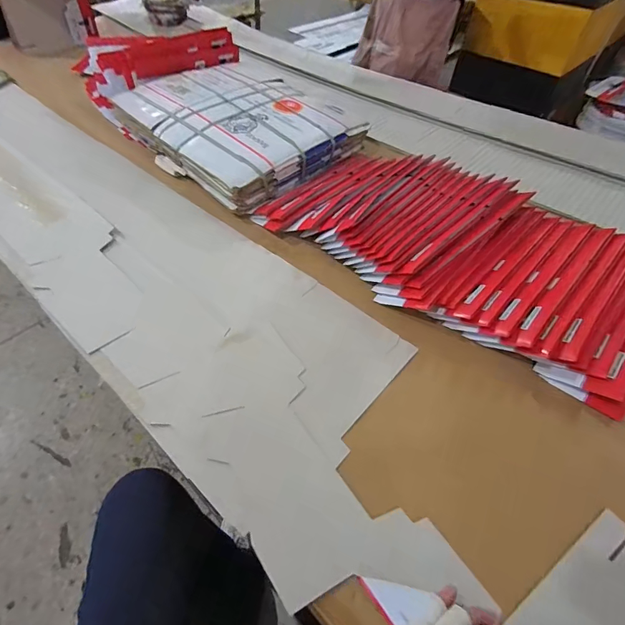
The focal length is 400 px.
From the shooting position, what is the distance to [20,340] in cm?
144.4

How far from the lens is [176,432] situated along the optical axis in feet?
1.729

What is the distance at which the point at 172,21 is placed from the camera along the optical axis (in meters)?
1.649

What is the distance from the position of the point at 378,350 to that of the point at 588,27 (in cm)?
195.3

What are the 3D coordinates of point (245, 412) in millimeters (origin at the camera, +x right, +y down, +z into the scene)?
(-98, 140, 561)

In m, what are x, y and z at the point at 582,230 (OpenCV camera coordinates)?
(0.498, -0.156, 0.791)

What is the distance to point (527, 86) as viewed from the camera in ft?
6.384

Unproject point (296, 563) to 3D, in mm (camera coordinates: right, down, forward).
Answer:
(-20, 271, 442)

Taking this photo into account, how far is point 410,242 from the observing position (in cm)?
70.7

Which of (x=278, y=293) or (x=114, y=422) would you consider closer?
(x=278, y=293)

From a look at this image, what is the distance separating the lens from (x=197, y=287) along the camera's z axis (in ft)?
2.275

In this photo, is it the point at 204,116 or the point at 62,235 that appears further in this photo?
the point at 204,116

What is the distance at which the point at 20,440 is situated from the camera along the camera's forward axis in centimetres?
122.3

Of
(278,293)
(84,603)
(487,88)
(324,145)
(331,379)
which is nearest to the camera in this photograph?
(84,603)

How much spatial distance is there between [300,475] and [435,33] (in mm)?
1472

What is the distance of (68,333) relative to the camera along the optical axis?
623 millimetres

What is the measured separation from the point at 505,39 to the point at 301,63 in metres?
0.999

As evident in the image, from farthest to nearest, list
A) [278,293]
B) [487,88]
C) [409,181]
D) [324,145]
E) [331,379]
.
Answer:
[487,88]
[324,145]
[409,181]
[278,293]
[331,379]

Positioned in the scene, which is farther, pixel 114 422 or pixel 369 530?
pixel 114 422

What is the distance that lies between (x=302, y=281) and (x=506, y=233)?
0.395m

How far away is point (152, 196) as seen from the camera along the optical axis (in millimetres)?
827

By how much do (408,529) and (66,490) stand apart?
1.092 m

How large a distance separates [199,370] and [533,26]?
2.103 m
